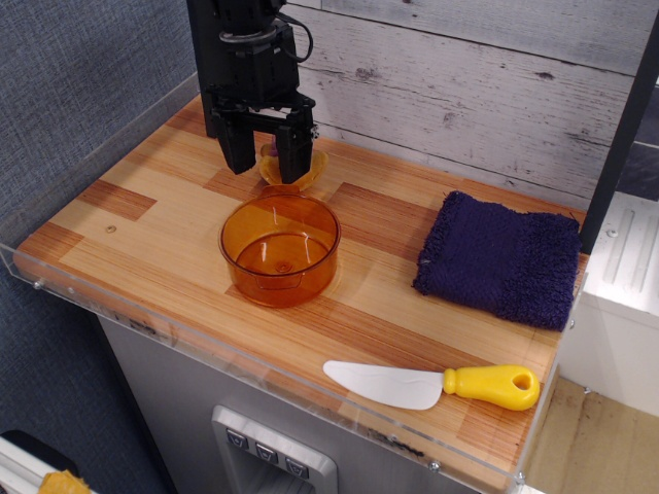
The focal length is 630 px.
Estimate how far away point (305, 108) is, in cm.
44.5
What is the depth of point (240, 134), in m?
0.514
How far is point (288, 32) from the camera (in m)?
0.458
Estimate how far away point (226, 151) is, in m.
0.500
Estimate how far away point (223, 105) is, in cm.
48.7
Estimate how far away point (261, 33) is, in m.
0.432
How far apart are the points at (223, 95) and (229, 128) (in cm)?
2.6
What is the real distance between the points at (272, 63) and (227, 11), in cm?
4.7
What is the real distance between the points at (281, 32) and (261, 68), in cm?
3.3
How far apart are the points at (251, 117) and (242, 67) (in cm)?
4.2
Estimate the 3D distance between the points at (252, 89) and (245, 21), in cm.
4.7
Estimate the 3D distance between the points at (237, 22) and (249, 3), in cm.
1.6
